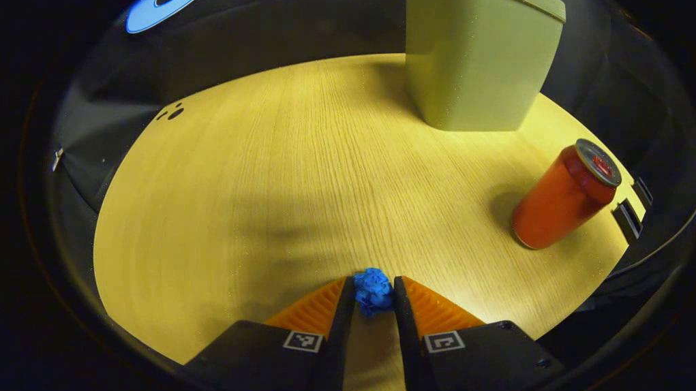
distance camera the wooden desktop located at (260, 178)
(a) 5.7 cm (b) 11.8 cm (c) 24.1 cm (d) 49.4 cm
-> (c)
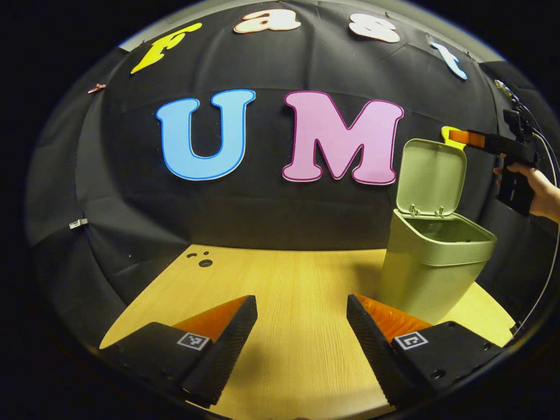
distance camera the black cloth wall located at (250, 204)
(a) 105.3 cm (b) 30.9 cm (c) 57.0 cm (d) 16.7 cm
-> (c)
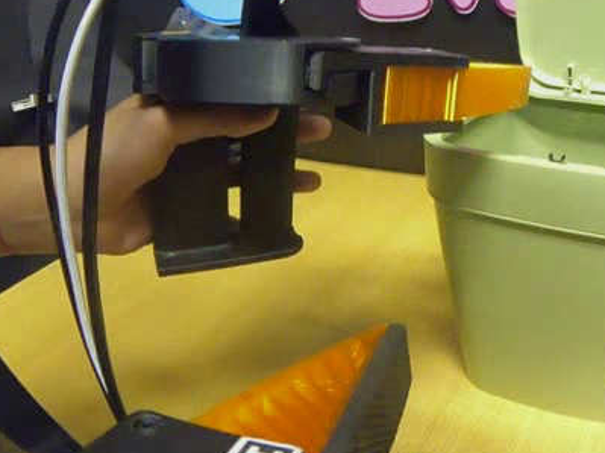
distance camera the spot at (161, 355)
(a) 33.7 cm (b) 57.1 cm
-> (b)
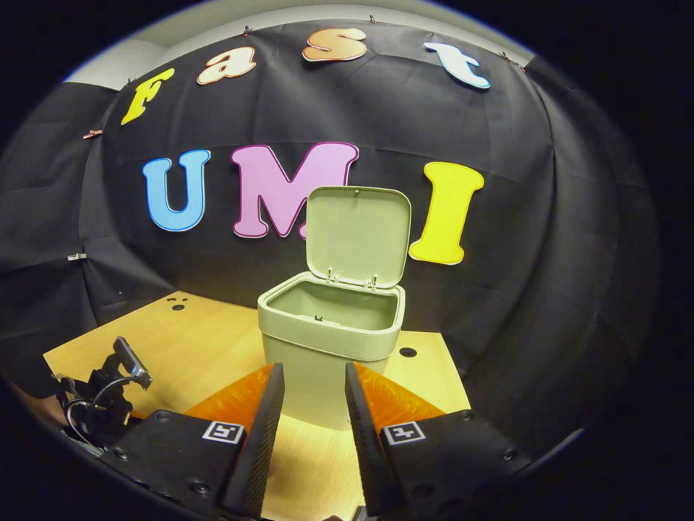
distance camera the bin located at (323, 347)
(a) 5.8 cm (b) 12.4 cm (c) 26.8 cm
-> (c)
